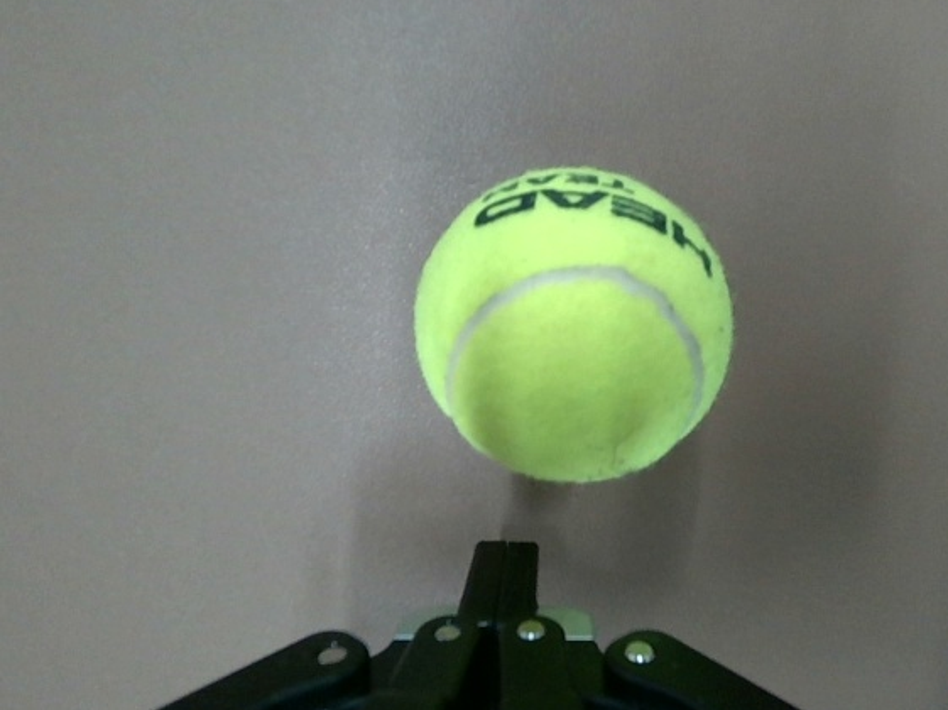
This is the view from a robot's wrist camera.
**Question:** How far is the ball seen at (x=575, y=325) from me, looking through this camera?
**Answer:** about 11.3 centimetres

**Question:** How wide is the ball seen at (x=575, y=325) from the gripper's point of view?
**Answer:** about 6.2 centimetres

